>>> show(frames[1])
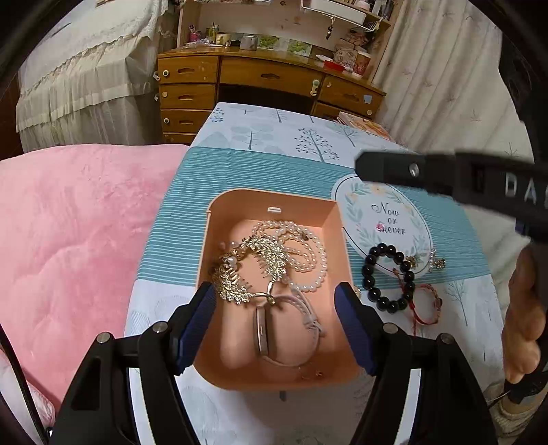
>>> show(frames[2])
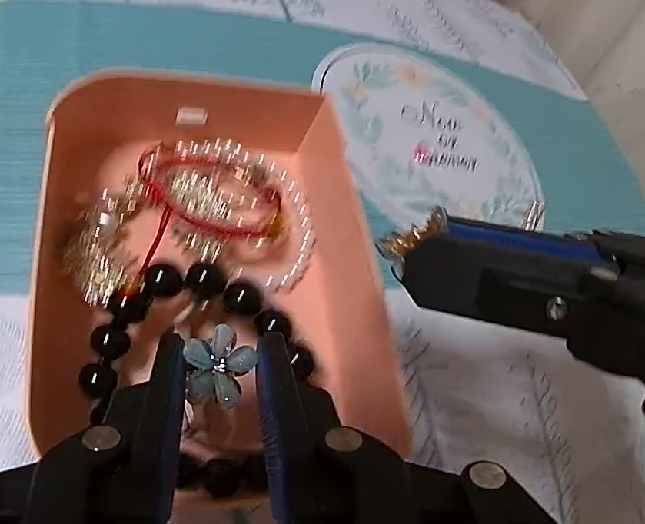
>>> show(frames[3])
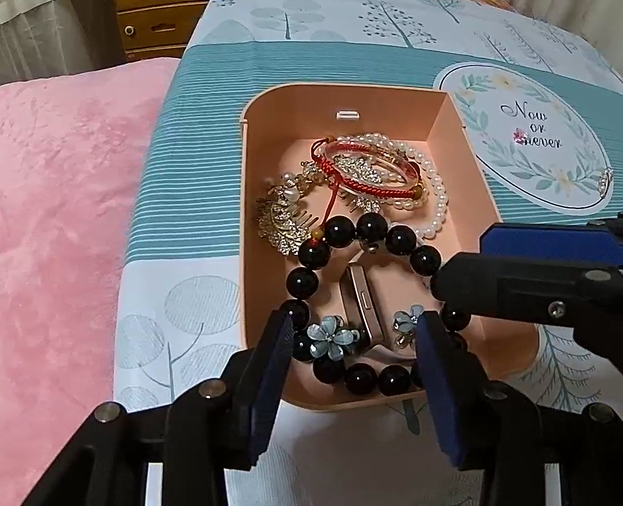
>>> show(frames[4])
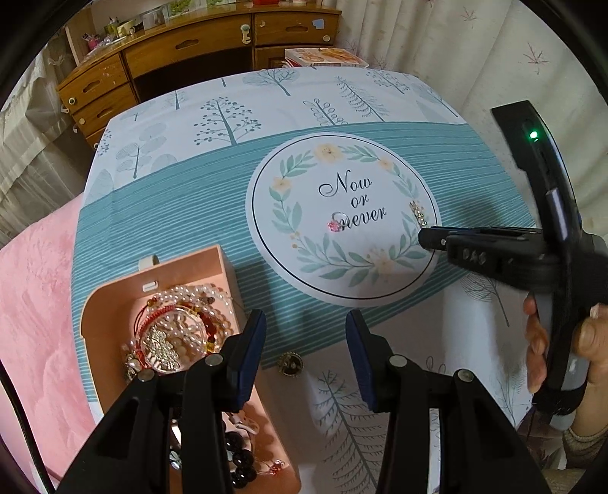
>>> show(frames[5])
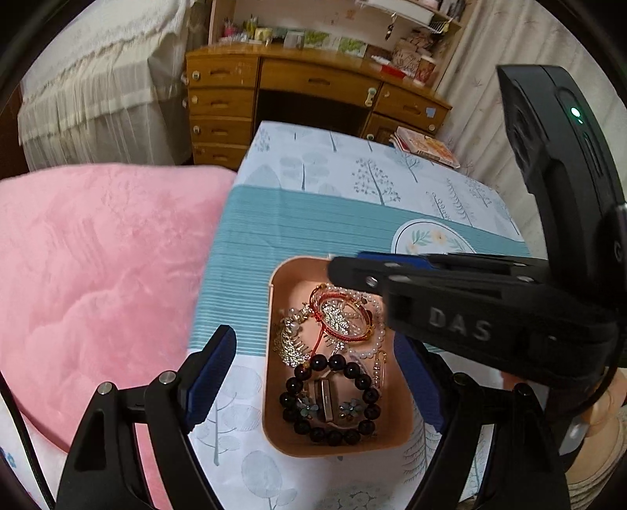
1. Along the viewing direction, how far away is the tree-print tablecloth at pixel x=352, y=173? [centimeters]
38.8
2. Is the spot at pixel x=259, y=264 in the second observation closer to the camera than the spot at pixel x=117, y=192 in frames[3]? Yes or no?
yes
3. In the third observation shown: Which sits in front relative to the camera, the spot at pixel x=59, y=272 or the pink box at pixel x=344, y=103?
pink box at pixel x=344, y=103
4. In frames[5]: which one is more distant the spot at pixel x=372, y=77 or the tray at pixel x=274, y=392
spot at pixel x=372, y=77
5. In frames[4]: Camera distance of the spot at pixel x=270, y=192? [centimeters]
21.4
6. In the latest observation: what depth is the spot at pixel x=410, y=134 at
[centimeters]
77.8
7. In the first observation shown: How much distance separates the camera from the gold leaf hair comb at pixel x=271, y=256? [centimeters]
19.2
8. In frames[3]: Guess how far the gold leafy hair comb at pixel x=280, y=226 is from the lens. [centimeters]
19.0
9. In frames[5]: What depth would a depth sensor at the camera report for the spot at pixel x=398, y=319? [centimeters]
7.2
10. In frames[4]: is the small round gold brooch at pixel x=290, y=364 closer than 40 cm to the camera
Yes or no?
yes
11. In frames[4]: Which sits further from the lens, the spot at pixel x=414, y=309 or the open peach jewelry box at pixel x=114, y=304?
spot at pixel x=414, y=309
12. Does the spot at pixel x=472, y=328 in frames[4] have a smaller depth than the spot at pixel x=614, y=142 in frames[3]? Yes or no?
yes
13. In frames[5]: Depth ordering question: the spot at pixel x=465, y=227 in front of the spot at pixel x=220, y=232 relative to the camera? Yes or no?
no
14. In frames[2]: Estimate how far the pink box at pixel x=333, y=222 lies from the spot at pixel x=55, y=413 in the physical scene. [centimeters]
14.2
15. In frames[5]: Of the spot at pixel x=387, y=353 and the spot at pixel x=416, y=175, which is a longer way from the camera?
spot at pixel x=416, y=175
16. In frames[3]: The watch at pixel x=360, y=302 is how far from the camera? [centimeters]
16.1
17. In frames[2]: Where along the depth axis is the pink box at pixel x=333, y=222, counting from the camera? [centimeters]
21.6
